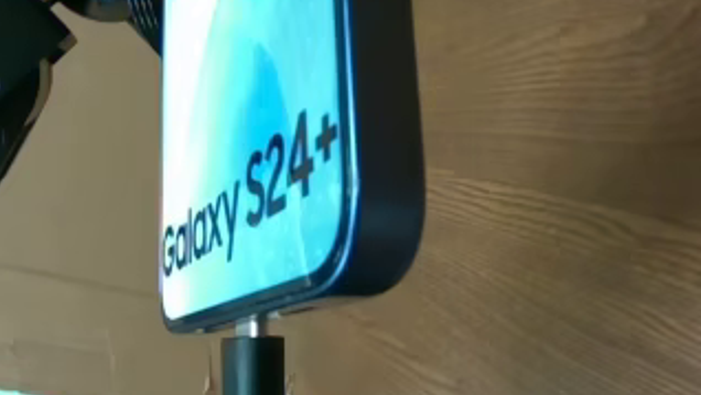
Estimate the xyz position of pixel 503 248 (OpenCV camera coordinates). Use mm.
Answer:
(114, 39, 556)

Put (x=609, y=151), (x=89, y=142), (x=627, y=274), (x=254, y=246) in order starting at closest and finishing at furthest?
(x=254, y=246) < (x=627, y=274) < (x=609, y=151) < (x=89, y=142)

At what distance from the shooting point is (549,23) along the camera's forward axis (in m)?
0.567

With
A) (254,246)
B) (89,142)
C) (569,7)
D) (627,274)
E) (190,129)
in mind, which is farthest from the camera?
(89,142)

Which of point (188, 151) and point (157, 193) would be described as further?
point (157, 193)

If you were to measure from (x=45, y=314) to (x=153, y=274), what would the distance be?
0.133 m

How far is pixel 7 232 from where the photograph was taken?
77.4 centimetres

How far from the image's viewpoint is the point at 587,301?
0.461 meters

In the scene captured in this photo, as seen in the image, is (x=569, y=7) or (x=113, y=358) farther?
(x=113, y=358)

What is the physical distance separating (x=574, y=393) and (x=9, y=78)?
14.57 inches

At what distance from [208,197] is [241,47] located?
0.022m

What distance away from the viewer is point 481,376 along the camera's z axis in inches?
21.32

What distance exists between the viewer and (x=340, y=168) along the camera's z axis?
0.064 metres

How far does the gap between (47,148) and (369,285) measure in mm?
800

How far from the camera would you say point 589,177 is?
1.596ft

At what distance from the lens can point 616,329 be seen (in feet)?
1.419

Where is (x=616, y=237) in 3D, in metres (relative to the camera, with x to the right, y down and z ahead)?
(0.158, 0.024, 0.450)

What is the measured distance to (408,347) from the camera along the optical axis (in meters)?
0.655

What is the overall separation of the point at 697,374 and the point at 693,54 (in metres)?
0.179

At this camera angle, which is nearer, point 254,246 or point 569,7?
point 254,246

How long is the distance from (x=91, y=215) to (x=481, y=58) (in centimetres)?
46.6

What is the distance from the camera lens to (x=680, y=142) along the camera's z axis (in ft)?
1.389

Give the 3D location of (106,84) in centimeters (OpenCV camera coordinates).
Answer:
(-28.1, -13.0, 80.4)
